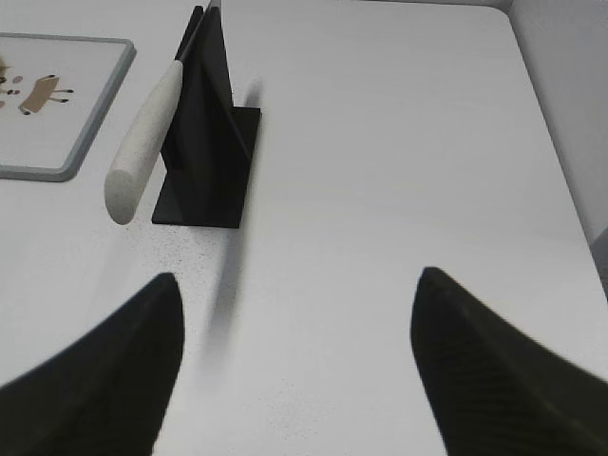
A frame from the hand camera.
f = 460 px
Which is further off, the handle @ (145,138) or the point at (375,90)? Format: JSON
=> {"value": "point at (375,90)"}
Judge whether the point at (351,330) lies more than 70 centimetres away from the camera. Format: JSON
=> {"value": false}
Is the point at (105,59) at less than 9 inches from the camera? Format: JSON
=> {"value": false}
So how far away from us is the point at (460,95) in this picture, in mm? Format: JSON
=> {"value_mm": 523}
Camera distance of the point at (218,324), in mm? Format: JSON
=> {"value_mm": 361}
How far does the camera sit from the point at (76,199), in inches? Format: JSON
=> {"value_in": 17.0}
